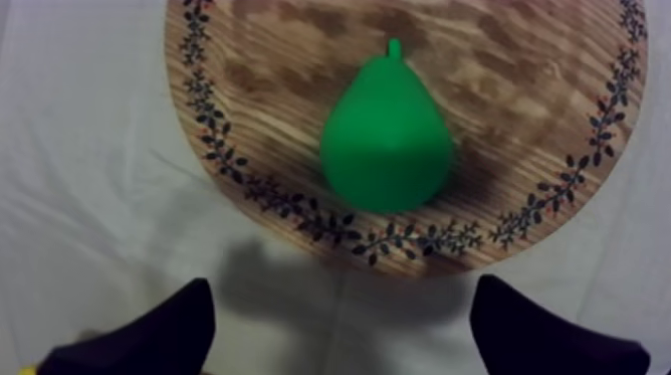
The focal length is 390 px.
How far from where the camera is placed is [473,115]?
0.811 ft

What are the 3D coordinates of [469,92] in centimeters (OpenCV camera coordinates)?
(9.0, -6.3, 24.4)

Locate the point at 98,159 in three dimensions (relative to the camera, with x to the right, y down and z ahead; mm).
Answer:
(-226, -27, 321)

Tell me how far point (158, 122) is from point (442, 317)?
28.0cm

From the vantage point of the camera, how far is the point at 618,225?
0.238 m

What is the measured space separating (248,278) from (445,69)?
0.727 feet

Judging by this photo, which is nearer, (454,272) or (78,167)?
(454,272)

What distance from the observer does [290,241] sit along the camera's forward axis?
0.286 m

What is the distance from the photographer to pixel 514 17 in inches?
8.65

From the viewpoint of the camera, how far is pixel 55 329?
39.3cm

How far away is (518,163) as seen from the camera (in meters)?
0.246

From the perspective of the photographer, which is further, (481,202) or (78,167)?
(78,167)

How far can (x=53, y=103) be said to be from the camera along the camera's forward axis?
32.3 cm

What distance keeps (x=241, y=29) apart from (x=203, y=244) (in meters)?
0.177

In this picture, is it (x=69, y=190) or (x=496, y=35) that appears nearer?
(x=496, y=35)

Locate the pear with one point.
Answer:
[388,140]

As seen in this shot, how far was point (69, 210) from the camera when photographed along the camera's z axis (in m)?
0.342

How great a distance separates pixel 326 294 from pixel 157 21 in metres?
0.267
